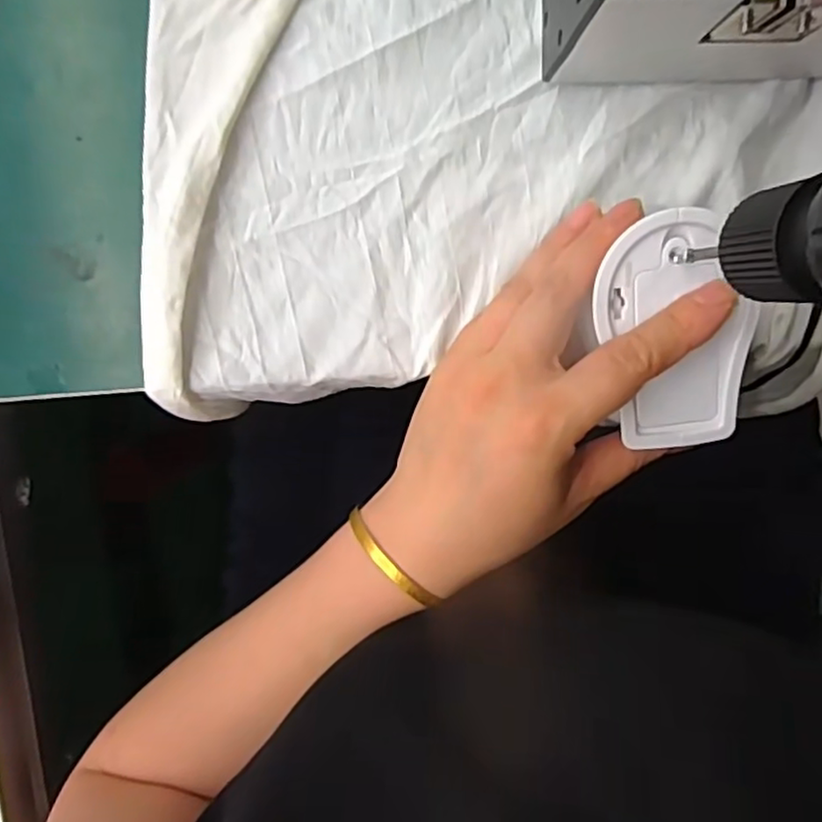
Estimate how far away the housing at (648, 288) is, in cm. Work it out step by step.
Endpoints: (672, 208), (672, 449)
Physical span ≈ 9.1 cm
Apparent span = 449 − 208 = 241 px
Focal length ≈ 660 px
Depth = focal length × physical span ÷ apparent span = 660 × 9.1 ÷ 241 = 24.9 cm
